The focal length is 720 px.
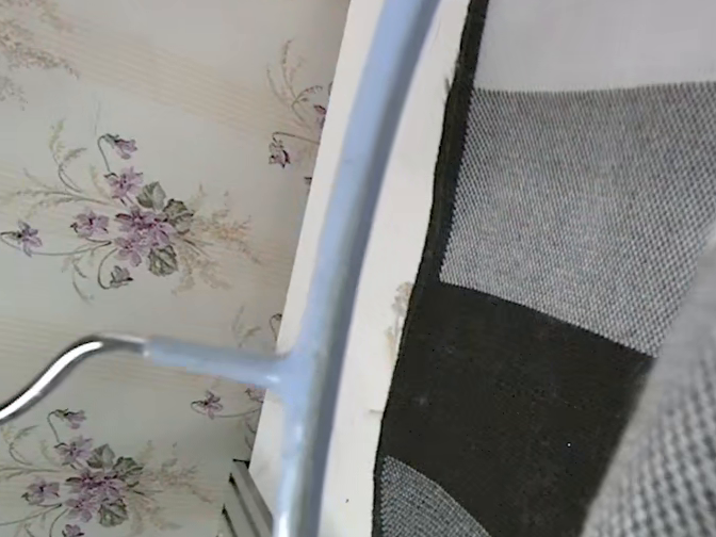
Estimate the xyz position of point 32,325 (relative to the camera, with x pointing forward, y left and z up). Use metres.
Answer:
(0.633, 0.240, -0.047)

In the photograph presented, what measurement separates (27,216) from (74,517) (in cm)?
23.1

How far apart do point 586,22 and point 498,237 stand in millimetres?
73

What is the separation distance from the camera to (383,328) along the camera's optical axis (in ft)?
1.40

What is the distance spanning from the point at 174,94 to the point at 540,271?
18.33 inches

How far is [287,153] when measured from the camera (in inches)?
26.32

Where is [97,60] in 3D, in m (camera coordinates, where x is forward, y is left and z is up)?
(0.623, 0.181, 0.138)

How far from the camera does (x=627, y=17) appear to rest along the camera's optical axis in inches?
8.64

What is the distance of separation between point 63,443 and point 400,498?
0.43m

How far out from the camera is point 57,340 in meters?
0.64

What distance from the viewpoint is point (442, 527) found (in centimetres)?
26.4

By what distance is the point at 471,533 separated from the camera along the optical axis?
0.799 feet

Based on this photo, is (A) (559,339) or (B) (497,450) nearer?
(A) (559,339)

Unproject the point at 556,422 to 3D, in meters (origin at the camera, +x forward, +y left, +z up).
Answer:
(0.210, -0.061, -0.044)

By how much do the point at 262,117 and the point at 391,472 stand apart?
41.0 cm

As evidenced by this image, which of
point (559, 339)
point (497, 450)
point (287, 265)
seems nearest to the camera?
point (559, 339)

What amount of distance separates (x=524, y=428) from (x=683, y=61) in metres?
0.11

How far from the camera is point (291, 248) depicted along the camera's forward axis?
68.0 cm

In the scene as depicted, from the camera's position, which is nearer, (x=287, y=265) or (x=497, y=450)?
(x=497, y=450)

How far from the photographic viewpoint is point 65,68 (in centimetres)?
61.8

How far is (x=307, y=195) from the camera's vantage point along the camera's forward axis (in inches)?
26.68

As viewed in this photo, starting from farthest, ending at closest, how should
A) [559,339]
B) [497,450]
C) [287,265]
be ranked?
[287,265]
[497,450]
[559,339]
